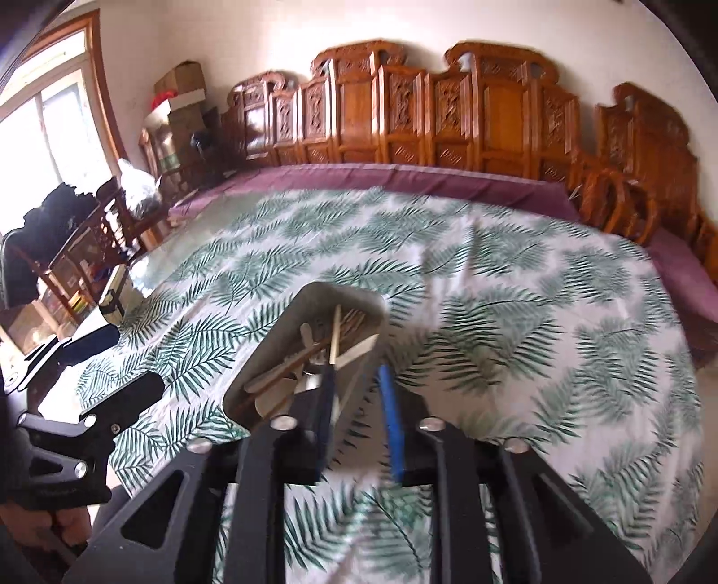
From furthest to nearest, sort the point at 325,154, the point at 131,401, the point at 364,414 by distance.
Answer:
the point at 325,154 → the point at 364,414 → the point at 131,401

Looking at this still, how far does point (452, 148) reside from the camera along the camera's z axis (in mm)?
1045

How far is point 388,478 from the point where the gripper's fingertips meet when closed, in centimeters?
16.5

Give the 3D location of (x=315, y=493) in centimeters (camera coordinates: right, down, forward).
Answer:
(-4.1, 18.4, 22.1)

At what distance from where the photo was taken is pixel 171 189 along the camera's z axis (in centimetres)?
134.4

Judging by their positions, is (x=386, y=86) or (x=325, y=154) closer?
(x=386, y=86)

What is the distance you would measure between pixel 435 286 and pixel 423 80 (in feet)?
3.675

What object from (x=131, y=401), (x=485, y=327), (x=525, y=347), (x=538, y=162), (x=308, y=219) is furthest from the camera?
(x=538, y=162)

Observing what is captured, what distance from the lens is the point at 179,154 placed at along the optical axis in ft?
4.437

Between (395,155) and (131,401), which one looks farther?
(395,155)

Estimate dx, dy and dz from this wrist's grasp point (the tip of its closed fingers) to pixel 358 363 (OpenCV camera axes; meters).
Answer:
(0.000, 0.031, 0.178)

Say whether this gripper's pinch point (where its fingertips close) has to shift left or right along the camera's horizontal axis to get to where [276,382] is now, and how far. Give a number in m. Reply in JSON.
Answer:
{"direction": "left", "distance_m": 0.090}

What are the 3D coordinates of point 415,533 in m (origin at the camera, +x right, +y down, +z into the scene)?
(0.052, 0.207, 0.181)

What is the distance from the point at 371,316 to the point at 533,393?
0.225m

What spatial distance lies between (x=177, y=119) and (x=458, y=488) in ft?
6.962

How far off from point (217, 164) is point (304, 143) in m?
0.683

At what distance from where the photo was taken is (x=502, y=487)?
5.9cm

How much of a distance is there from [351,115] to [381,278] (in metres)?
1.151

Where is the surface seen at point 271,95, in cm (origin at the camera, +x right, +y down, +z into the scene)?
(-51.1, -123.2, 124.1)

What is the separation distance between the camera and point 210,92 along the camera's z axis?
1.365 metres

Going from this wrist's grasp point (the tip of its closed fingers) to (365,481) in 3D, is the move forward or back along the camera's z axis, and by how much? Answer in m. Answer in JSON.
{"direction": "forward", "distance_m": 0.097}

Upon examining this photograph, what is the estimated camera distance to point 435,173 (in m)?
1.033

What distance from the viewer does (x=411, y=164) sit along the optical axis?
1154mm

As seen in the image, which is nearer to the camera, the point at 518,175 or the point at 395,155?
the point at 518,175

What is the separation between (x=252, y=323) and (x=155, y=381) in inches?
11.24

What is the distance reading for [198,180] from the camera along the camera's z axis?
1.460 metres

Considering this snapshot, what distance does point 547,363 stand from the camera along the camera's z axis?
28.0cm
